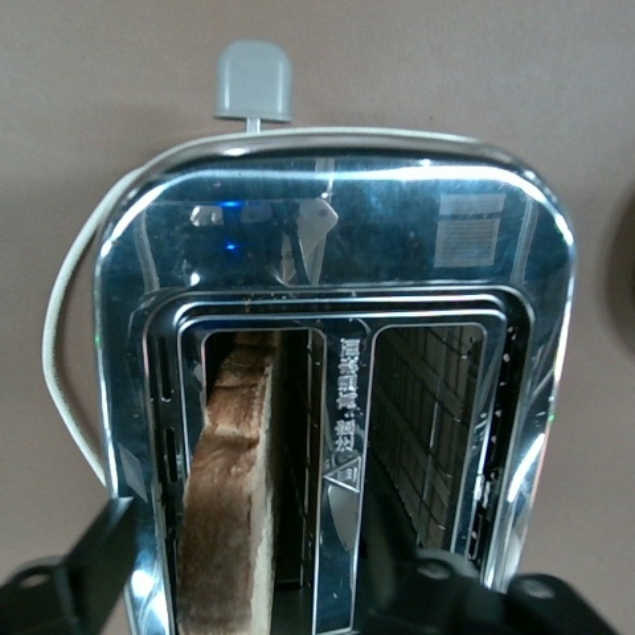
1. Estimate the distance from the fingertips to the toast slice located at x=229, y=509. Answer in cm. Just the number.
3.7
